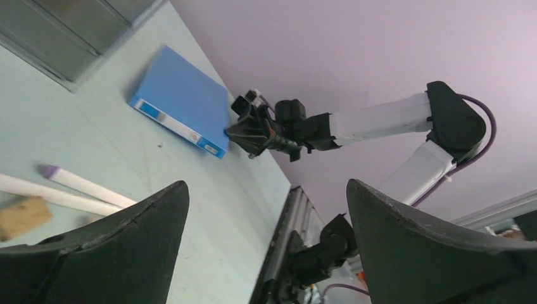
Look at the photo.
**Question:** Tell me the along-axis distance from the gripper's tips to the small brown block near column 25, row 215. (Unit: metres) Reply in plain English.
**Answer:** Approx. 0.013m.

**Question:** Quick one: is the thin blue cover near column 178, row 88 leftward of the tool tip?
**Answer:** Yes.

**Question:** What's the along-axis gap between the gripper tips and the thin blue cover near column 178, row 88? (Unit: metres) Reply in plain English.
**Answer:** About 0.303m.

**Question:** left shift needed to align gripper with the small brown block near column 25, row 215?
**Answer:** Yes.

